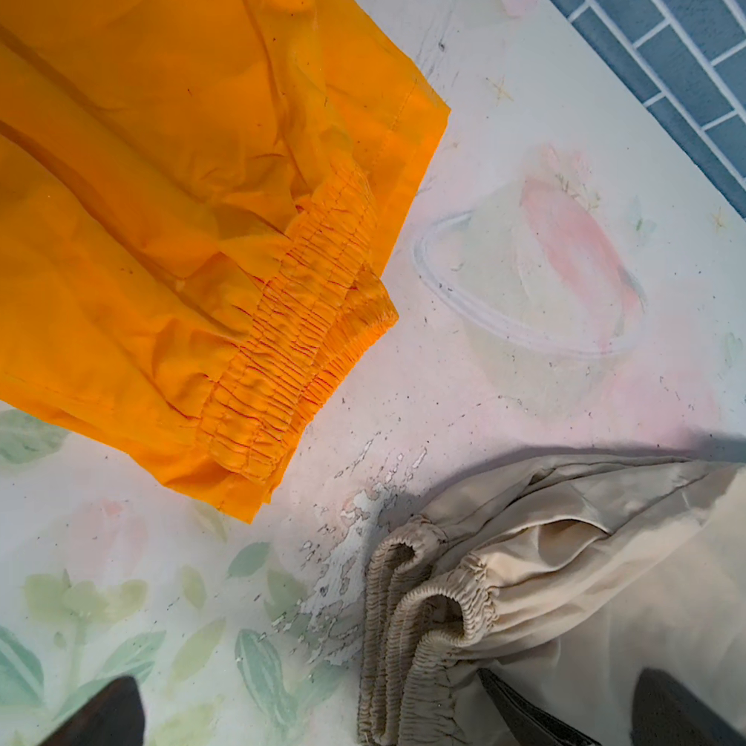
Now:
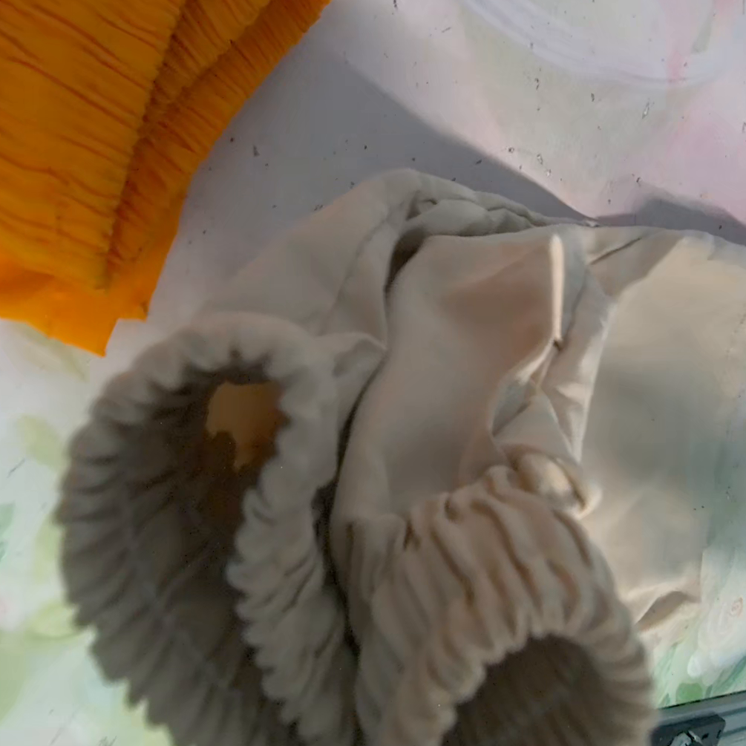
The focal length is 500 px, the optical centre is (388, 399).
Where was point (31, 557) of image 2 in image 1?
[167, 677]
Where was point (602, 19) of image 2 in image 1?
[550, 320]
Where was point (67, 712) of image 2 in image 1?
out of view
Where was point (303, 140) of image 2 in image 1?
[371, 394]
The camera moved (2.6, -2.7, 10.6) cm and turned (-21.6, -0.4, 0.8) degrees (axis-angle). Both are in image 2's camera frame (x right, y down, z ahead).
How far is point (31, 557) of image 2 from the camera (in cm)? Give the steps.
Same point in image 1: (167, 677)
Lens distortion: small, but non-square pixels can throw off triangulation
Estimated depth ≈ 20.2 cm
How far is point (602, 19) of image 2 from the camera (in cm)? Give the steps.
Same point in image 1: (550, 320)
Lens distortion: small, but non-square pixels can throw off triangulation
Estimated depth ≈ 27.3 cm
